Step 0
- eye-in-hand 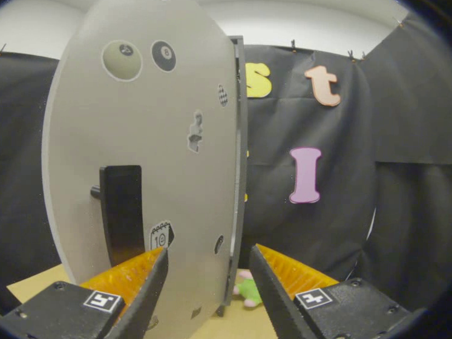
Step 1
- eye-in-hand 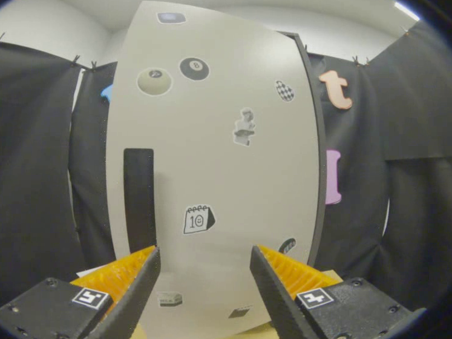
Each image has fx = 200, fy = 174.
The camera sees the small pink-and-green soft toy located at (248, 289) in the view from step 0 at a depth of 52.2 cm.
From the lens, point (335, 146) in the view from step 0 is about 85.5 cm away.
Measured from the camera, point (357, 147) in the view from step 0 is 81.9 cm away.
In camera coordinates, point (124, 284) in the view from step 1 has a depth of 8.3 cm.
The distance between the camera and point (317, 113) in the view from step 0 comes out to 86.4 cm.
